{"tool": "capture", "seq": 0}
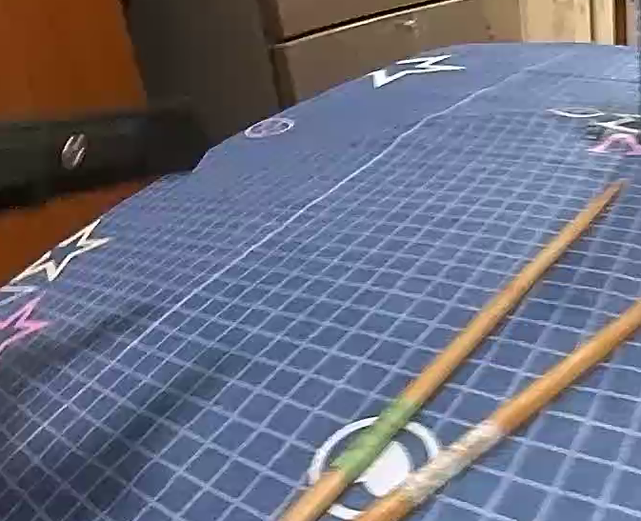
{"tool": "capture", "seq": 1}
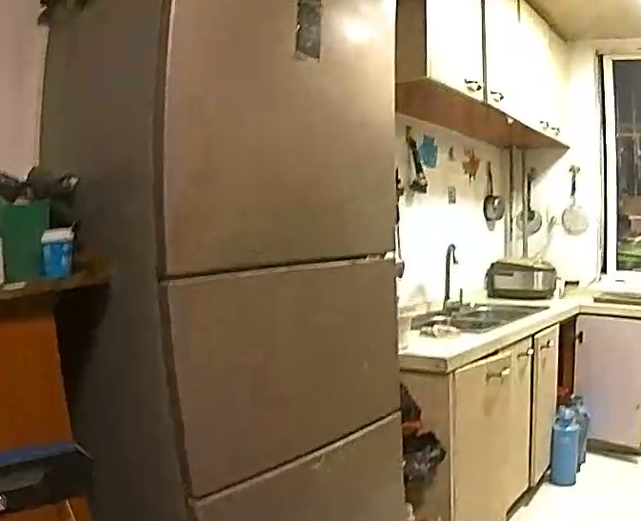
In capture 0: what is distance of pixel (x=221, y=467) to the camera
approximately 0.164 metres
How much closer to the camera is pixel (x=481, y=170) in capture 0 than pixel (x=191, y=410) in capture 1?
0.556 metres
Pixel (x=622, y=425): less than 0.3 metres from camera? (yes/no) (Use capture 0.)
yes
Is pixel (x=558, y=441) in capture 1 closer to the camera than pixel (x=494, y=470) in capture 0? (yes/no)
no
